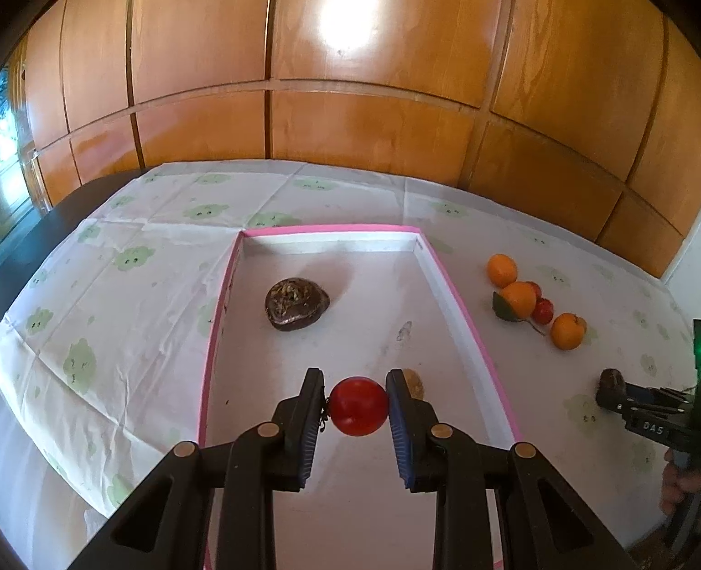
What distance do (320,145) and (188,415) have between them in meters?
0.486

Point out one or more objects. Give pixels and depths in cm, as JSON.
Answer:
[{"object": "wrinkled dark fruit", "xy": [295, 303], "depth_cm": 20.5}, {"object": "pink-rimmed tray", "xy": [456, 300], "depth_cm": 22.1}]

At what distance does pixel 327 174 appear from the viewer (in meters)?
0.449

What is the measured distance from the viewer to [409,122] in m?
0.428

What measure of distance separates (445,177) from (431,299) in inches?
13.19

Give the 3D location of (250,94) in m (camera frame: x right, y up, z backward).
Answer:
(-0.191, 0.368, -0.420)

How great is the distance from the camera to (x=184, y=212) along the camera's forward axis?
34.4cm

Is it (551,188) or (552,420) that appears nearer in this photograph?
(552,420)

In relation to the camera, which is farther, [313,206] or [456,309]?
[313,206]

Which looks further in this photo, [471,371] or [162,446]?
[471,371]

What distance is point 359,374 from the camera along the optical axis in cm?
19.4

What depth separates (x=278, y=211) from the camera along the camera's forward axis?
1.139 feet

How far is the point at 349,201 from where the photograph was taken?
0.384 meters

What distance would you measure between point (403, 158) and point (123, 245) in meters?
0.483

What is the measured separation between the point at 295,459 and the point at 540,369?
9.77 inches

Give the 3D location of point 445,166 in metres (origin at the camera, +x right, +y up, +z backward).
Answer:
(0.177, 0.224, -0.471)

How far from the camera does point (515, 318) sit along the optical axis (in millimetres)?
239

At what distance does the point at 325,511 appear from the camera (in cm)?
12.3
